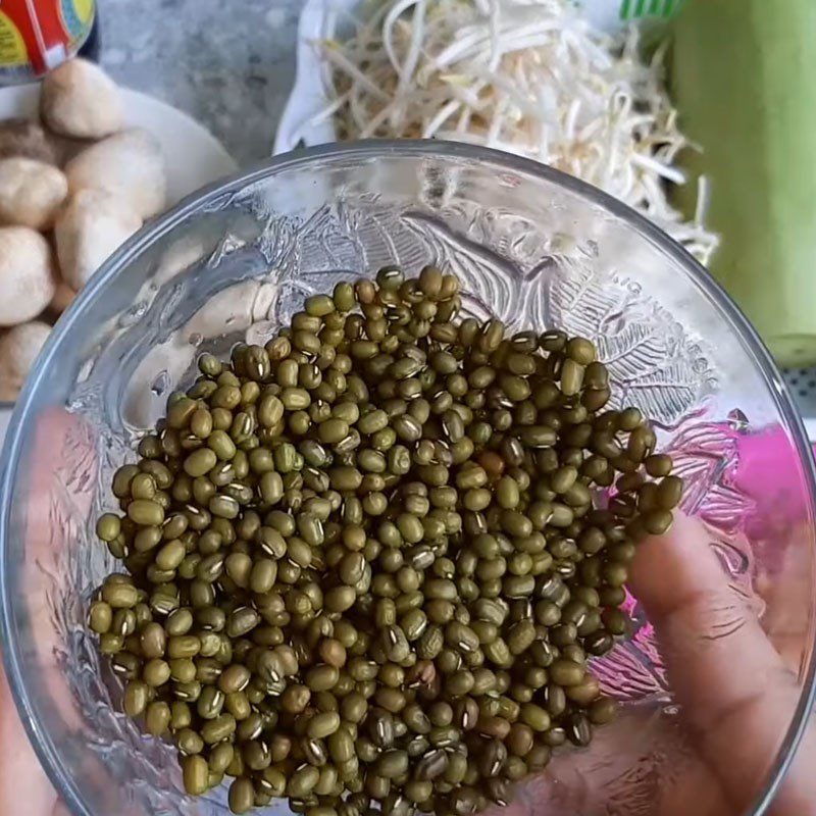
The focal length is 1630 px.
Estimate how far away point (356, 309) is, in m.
0.482
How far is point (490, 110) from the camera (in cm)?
56.5
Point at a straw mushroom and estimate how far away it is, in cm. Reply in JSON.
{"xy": [91, 234], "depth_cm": 53.1}
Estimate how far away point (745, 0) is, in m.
0.560
